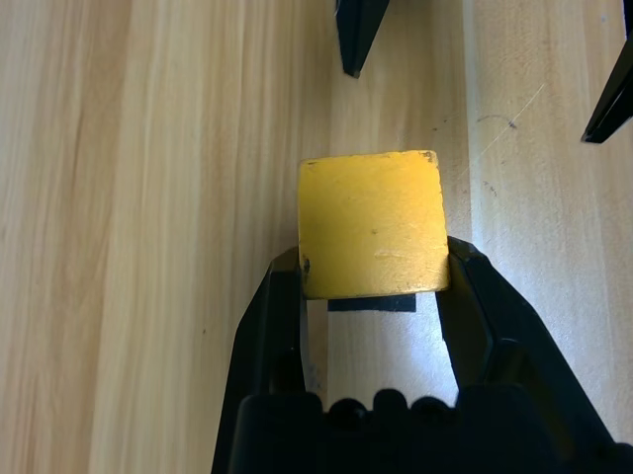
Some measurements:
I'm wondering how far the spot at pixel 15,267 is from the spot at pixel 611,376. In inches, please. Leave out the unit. 14.2
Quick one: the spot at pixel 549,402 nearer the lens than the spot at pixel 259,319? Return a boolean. true
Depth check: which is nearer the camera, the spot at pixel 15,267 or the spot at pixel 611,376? spot at pixel 611,376
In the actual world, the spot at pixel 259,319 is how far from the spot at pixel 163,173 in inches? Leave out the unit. 7.4
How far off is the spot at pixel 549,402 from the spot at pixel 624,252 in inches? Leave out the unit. 7.7
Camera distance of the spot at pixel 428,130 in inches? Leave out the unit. 9.4
